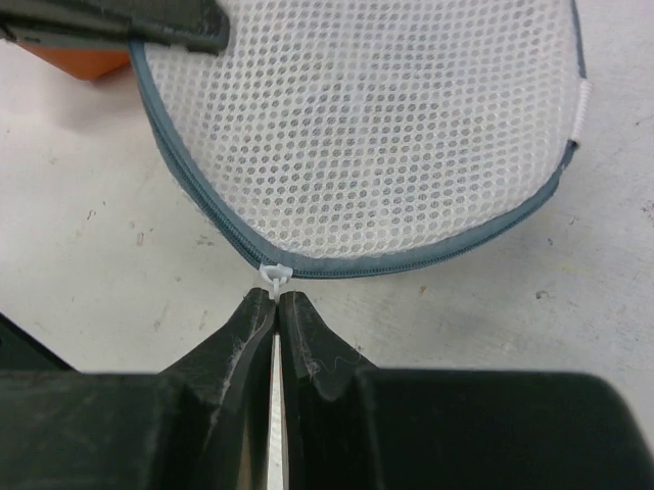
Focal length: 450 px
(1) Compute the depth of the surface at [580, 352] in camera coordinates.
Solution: Approximately 23.8 centimeters
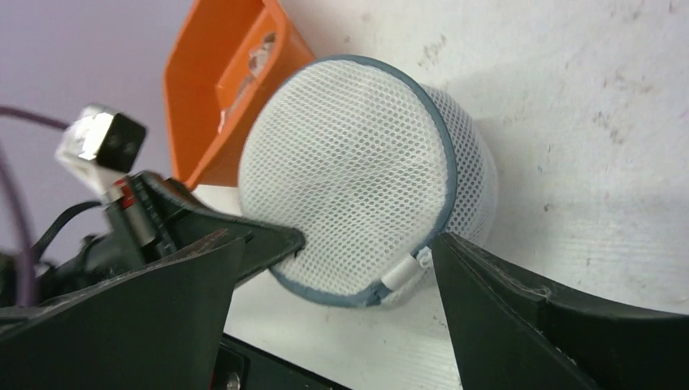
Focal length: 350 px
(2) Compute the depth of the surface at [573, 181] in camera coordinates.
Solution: Approximately 25.4 centimeters
